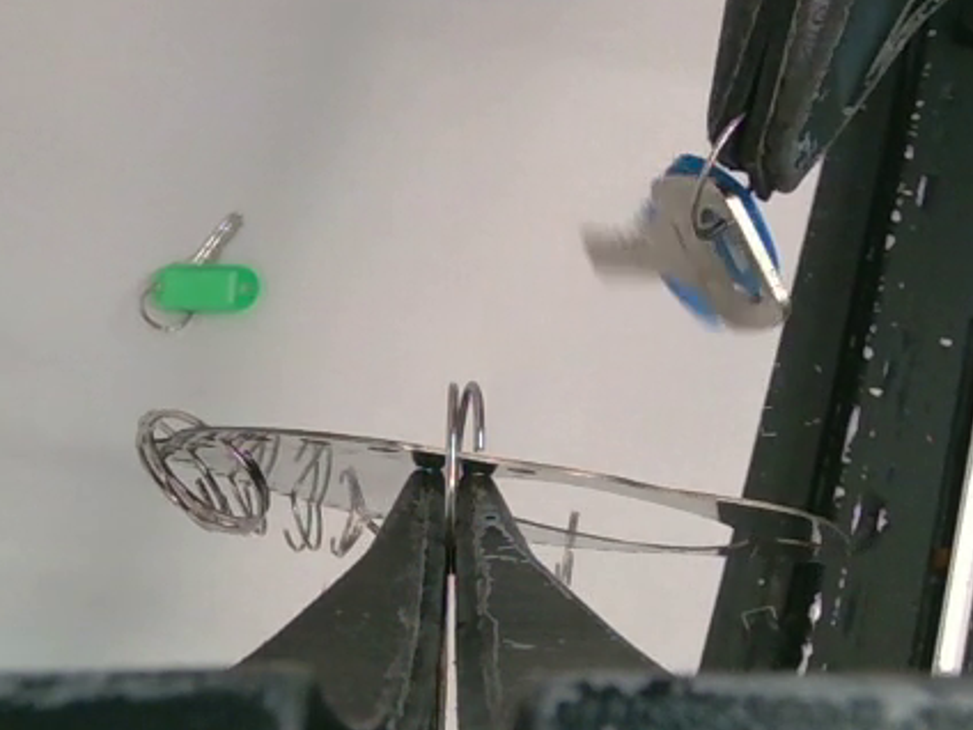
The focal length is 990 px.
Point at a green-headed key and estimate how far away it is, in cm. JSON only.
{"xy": [198, 288], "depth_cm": 43.8}
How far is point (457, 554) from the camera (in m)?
0.111
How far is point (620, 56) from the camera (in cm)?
47.3
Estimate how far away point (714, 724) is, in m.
0.033
